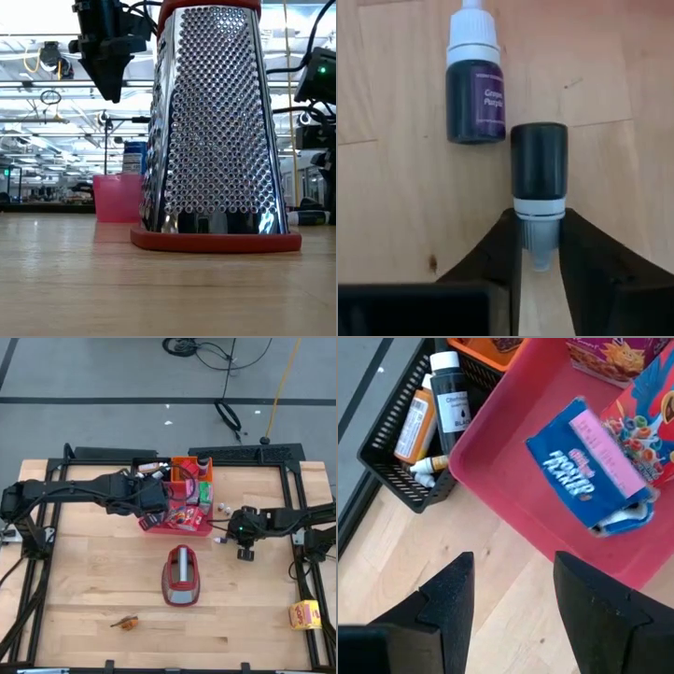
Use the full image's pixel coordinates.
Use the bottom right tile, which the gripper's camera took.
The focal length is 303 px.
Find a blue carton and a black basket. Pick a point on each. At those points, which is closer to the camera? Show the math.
Blue carton: at (593, 459), depth ≈ 17.1 cm
Black basket: at (416, 431), depth ≈ 32.1 cm
Compare the depths: 17.1 < 32.1
Answer: blue carton
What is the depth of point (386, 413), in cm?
32.7
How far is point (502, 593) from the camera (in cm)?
31.2
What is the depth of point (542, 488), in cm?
30.1
